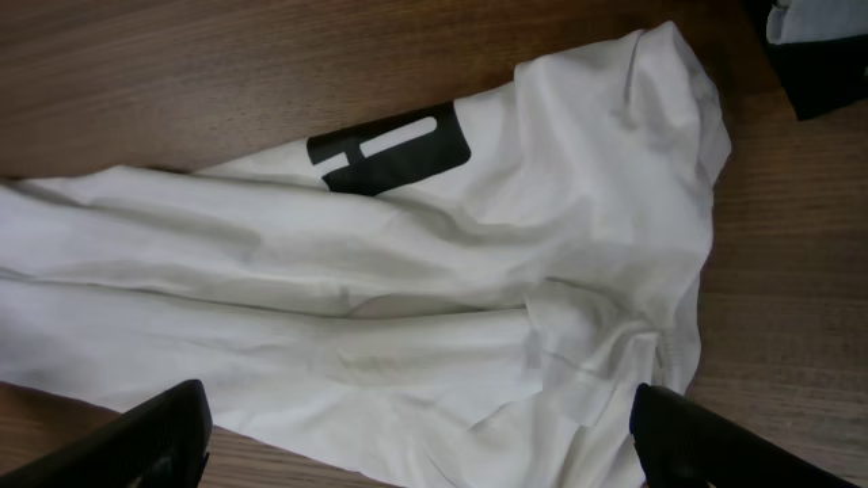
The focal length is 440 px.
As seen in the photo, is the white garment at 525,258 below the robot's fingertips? No.
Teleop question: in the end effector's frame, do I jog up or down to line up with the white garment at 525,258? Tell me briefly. The gripper should go down.
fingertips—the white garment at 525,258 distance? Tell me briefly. My estimate: 0.124 m.
